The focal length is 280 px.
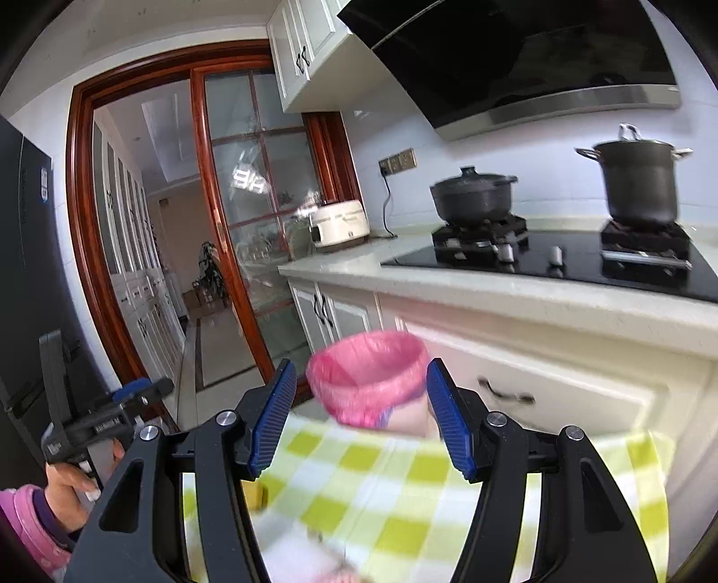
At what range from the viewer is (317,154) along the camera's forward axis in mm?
1493

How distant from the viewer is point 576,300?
0.28 metres

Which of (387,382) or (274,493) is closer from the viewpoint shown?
(274,493)

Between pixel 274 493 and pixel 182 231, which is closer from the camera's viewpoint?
pixel 274 493

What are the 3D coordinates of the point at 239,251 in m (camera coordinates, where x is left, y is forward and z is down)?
(0.652, 1.373, -0.243)

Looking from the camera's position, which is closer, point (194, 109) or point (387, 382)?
point (387, 382)

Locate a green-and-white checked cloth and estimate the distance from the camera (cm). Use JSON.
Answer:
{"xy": [382, 485], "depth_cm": 32.5}

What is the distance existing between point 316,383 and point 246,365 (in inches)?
76.94

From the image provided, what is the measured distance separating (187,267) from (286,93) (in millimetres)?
4745

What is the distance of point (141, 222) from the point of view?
2.29m

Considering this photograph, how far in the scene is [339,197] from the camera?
5.199ft

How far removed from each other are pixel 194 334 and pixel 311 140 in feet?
10.56

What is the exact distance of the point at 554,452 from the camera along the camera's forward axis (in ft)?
0.20

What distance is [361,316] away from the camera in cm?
83.4

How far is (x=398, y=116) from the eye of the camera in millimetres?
1101

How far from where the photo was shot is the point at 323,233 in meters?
1.28

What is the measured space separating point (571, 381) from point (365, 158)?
1448mm

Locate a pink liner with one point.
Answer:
[368, 381]

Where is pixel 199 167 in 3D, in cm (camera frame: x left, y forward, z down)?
(83.9, 115.1, -67.6)
